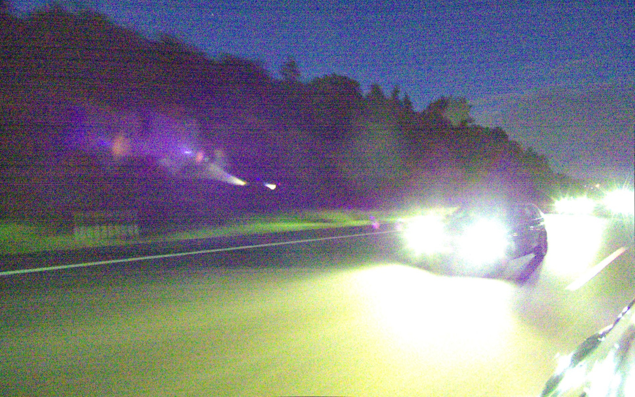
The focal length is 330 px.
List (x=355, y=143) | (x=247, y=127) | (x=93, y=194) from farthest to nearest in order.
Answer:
(x=355, y=143) → (x=247, y=127) → (x=93, y=194)

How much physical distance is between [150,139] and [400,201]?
18.4 meters

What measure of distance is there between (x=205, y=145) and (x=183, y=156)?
147 cm

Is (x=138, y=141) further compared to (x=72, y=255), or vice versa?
(x=138, y=141)

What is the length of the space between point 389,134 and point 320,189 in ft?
65.7

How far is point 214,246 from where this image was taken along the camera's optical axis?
9700 millimetres

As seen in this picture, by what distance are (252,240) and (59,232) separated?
6637 mm

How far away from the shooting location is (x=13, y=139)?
13.6 metres

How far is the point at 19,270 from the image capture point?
21.5 feet

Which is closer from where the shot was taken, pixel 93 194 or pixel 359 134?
pixel 93 194

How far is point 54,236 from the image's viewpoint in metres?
10.5

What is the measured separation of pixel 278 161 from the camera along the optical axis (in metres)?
23.0

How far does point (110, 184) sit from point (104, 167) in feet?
3.19

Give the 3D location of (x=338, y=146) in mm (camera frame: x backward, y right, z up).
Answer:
(-29360, 2275, 4186)

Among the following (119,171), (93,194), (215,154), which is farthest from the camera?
(215,154)

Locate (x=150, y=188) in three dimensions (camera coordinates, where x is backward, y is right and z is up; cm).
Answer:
(-1552, -768, 27)

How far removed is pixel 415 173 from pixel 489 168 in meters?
20.0

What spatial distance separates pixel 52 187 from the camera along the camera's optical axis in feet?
43.6

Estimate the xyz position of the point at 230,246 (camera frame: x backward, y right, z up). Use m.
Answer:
(-9.79, -2.48, -1.49)

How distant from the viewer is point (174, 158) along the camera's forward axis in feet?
59.6

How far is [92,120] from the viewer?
17.0 metres

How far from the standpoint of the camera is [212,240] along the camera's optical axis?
443 inches

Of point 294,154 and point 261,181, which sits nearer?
point 261,181
